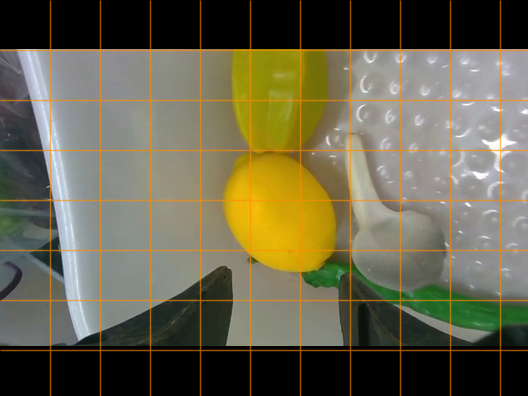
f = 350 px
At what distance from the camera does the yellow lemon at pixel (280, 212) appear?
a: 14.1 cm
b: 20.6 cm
b: 20.6 cm
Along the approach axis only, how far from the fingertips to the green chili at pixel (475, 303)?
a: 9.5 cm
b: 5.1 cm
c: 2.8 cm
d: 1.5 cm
c: 2.8 cm
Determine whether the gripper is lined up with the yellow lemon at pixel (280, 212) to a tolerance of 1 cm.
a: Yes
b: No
b: No
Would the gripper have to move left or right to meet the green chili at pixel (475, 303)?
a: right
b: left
a: right
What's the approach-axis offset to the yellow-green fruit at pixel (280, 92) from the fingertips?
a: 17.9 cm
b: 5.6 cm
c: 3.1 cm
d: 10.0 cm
d: 10.0 cm
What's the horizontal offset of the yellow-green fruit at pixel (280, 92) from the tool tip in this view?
left by 0.4 cm
